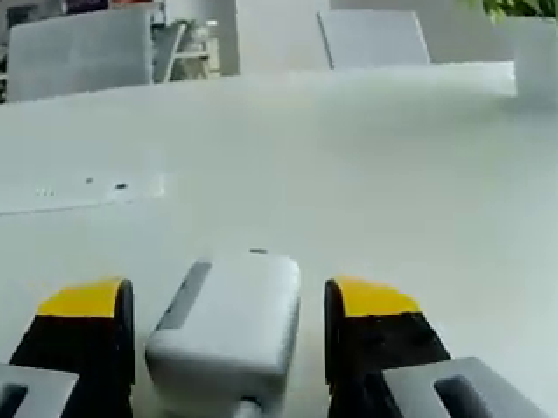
[request] Camera distance of the spot at pixel (387,168)?
1: 0.48 meters
2: 0.30 meters
[reply] 2: 0.30 meters
[request] depth from camera for the spot at pixel (341,25)
1: 2.16 meters
2: 1.09 meters
[reply] 2: 1.09 meters
[request] Given the spot at pixel (350,238) and the spot at pixel (119,369), return the one farther from the camera.
1: the spot at pixel (350,238)
2: the spot at pixel (119,369)
[reply] 1: the spot at pixel (350,238)
[request] How long would a straight line from the spot at pixel (238,74) to the spot at pixel (341,25) be?
1: 1.48 meters
2: 2.37 meters
[reply] 1: 1.48 meters
[request] how far between the spot at pixel (387,168) and the spot at pixel (119,369)
1: 0.12 meters
2: 0.26 meters
[reply] 2: 0.26 meters
[request] depth from camera for the spot at pixel (457,284)
1: 0.10 meters
2: 0.16 meters
[reply] 2: 0.16 meters
[request] Tell me if the spot at pixel (238,74) is farther away than the spot at pixel (280,397).
1: No
2: Yes
[reply] 2: Yes
